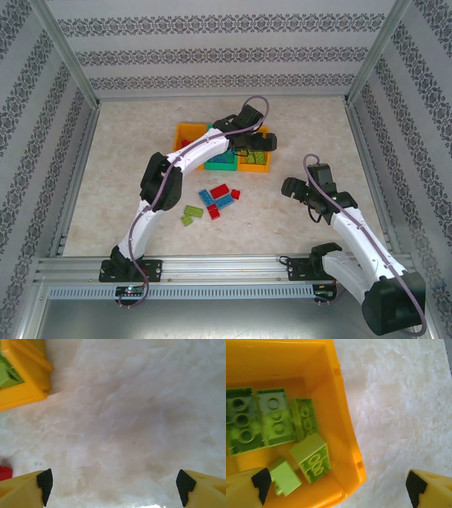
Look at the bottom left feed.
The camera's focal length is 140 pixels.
The gap from the gripper tips to the red brick located at [4, 473] is around 21.0 cm.
